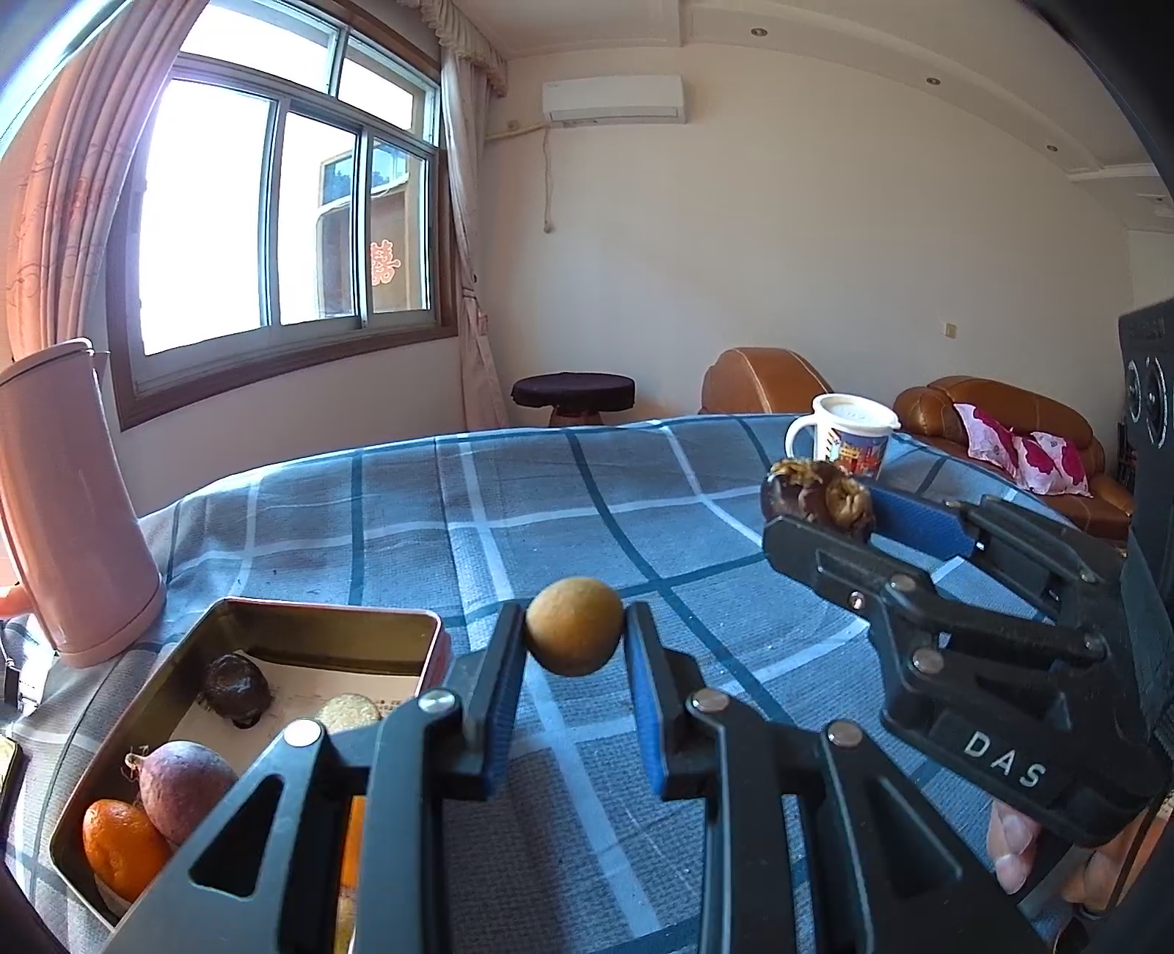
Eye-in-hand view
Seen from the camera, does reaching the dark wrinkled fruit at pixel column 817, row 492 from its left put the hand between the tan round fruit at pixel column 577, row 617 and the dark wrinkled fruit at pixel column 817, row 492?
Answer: Yes
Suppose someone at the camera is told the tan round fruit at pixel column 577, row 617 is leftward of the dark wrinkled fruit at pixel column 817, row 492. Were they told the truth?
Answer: Yes
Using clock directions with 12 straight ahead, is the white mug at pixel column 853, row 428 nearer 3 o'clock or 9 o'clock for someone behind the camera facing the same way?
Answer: 3 o'clock
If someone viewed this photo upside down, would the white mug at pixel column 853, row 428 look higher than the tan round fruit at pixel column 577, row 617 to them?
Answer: No
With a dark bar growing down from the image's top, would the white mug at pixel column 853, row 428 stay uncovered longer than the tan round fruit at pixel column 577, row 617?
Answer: No
